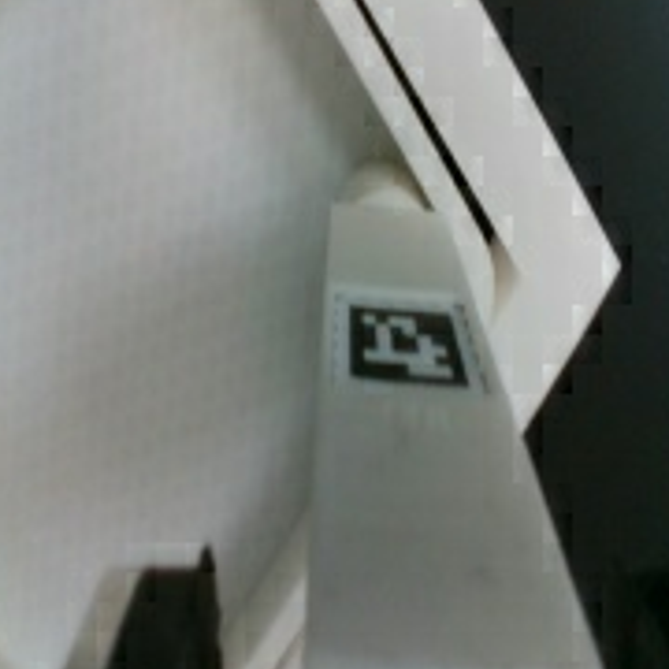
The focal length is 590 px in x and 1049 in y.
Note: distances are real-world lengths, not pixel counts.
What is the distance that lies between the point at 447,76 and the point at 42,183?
0.405 ft

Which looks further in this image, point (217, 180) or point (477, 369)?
point (217, 180)

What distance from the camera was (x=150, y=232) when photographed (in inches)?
7.36

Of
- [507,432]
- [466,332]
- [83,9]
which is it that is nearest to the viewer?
[507,432]

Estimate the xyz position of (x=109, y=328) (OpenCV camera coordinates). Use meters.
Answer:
(-0.072, -0.001, 0.193)

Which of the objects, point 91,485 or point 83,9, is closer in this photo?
point 83,9

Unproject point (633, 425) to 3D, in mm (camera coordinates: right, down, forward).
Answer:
(103, 18, 198)

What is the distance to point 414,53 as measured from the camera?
0.491 ft

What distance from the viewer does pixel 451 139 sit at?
0.154 meters

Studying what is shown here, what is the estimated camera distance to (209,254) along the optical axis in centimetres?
18.8

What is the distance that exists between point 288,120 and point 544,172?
7.6 cm

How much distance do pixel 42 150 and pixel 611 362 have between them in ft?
0.608

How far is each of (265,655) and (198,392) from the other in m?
0.052

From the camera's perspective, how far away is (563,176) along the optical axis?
0.508 feet

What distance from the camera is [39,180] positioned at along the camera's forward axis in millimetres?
184

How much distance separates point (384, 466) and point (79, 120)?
5.46 inches

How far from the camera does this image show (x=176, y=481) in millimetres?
203

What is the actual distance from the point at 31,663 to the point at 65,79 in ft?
0.385

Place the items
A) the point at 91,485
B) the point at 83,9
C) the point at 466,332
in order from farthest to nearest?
the point at 91,485 > the point at 83,9 > the point at 466,332

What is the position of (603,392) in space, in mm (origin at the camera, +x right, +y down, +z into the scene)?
(92, 11, 196)

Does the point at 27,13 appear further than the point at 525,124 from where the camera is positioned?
Yes

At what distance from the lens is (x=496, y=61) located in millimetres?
149

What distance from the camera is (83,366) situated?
196 millimetres
